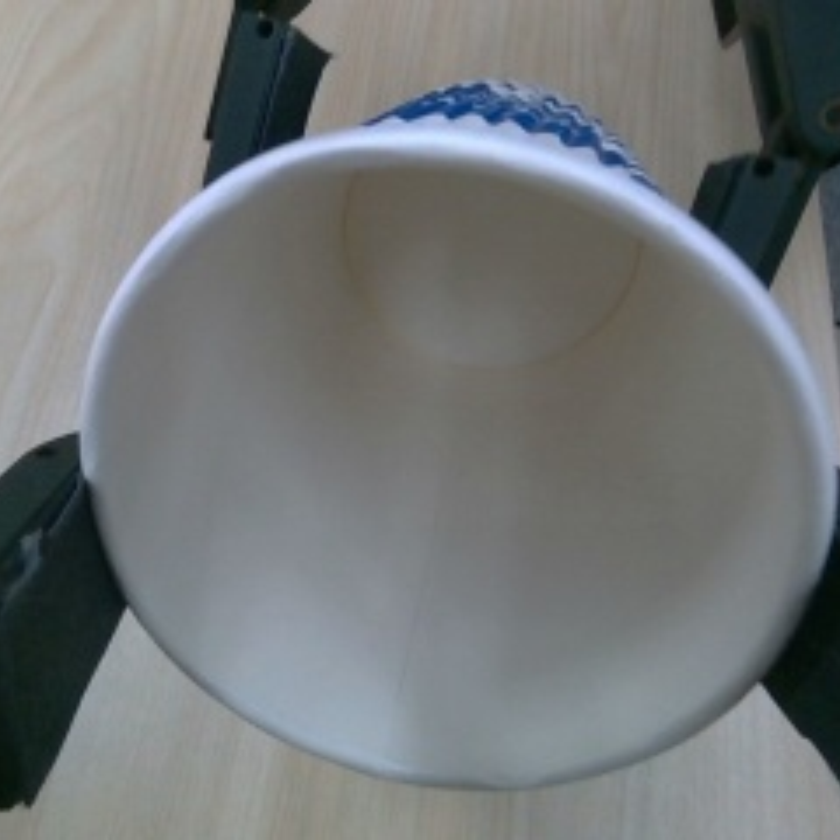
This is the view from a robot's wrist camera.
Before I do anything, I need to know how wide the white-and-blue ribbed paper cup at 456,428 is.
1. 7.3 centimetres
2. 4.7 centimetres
1.
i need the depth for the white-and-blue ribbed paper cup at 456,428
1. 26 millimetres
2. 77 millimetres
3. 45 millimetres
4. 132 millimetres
4.
